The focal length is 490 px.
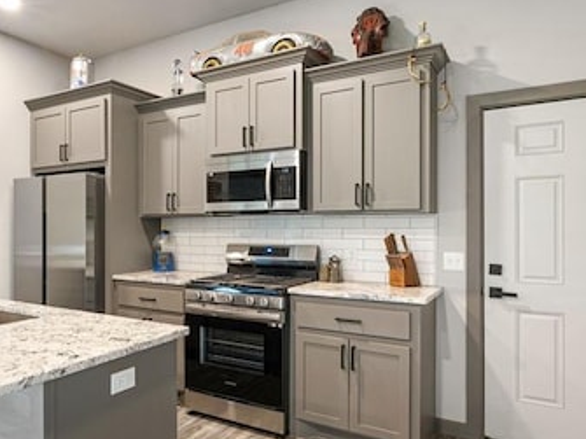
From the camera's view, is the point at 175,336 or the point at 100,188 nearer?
the point at 175,336

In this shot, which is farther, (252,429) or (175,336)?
(252,429)

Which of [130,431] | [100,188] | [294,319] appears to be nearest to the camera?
[130,431]

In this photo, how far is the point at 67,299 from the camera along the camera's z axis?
11.8 ft

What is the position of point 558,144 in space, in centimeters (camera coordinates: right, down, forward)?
(144, -42, 312)

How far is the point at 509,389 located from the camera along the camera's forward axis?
3.21 m

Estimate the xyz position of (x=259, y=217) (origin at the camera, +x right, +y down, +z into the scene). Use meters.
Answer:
(-0.28, -0.01, 3.85)

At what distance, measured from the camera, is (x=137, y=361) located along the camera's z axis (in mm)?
1639

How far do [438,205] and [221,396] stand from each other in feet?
6.11

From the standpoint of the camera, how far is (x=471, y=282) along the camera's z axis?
327 centimetres

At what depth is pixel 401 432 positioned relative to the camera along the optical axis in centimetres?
284

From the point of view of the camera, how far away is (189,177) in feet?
12.6

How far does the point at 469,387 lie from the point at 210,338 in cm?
162

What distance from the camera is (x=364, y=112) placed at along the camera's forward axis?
3.23m

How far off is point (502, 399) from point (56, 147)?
12.3 feet

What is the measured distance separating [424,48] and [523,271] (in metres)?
1.43

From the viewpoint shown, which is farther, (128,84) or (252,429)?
(128,84)

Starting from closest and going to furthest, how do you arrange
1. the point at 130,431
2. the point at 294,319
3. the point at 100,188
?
the point at 130,431 → the point at 294,319 → the point at 100,188

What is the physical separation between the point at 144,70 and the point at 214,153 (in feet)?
4.65

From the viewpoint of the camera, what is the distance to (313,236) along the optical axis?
3.67 meters

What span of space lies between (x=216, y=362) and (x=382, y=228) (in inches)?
56.7

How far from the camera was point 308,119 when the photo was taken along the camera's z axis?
11.1 ft

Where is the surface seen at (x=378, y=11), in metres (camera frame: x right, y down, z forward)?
(0.51, -1.33, 3.36)
